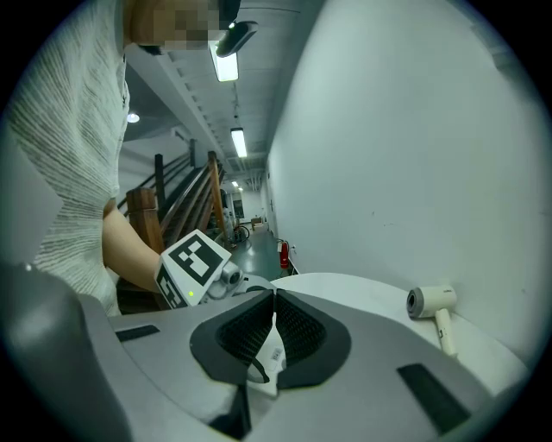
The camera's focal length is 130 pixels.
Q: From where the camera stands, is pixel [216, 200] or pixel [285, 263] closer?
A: pixel [285, 263]
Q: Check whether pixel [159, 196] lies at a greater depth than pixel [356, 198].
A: yes
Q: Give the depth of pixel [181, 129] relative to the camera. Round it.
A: around 224 centimetres
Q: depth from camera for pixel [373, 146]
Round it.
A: around 36 centimetres
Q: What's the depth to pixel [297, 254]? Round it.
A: around 161 centimetres
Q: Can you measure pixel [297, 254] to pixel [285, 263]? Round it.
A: around 49 centimetres
